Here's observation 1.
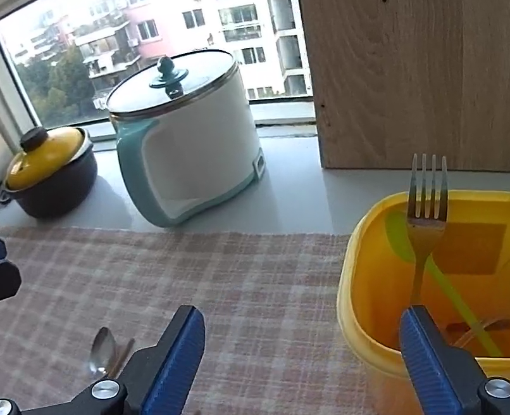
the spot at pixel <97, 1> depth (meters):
0.555
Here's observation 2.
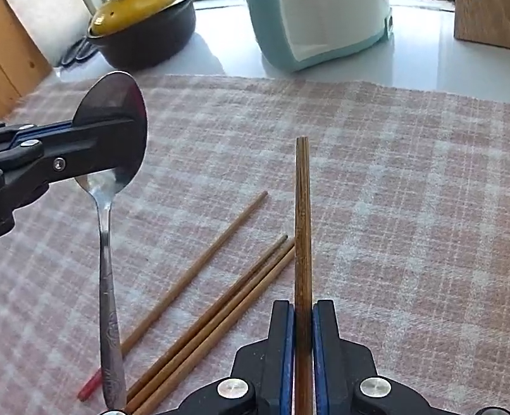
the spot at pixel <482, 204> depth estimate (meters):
0.252
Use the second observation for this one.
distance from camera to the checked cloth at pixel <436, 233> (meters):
0.251
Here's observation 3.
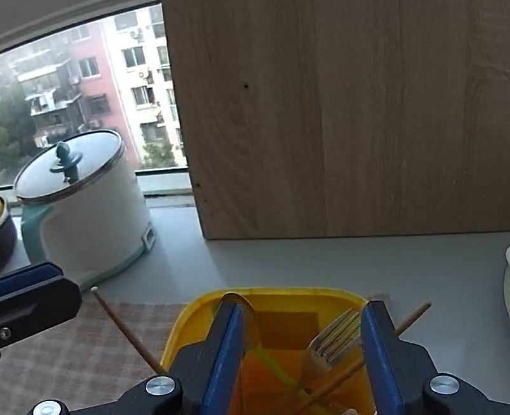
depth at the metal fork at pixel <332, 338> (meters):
0.251
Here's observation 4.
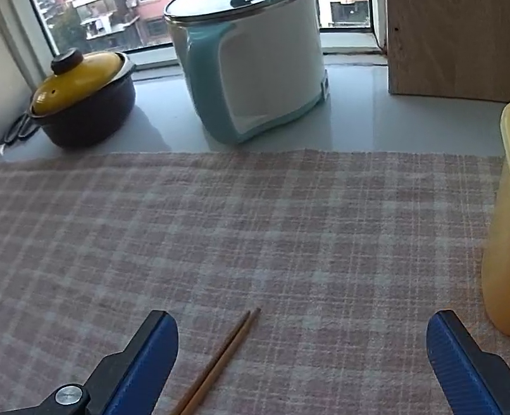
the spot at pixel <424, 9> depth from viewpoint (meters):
0.365
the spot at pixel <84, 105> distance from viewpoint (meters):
0.459
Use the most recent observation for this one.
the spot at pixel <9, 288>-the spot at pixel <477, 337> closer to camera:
spot at pixel <477, 337>
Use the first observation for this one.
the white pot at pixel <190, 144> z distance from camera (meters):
0.413
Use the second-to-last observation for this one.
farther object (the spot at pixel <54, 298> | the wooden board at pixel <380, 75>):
wooden board at pixel <380, 75>
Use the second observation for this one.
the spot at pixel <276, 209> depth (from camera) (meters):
0.301
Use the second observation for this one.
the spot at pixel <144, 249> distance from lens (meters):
0.316
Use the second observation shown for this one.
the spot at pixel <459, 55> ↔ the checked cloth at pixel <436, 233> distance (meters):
0.238
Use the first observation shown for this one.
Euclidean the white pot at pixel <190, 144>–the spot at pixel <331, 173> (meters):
0.179
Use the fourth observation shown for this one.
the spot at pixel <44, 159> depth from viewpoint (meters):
0.524
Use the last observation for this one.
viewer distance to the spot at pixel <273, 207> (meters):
0.355
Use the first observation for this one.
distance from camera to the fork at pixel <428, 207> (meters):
0.212
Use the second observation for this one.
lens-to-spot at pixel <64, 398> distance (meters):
0.254
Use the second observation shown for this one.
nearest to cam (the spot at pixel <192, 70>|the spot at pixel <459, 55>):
spot at pixel <459, 55>
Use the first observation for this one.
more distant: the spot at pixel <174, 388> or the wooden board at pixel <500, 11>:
wooden board at pixel <500, 11>
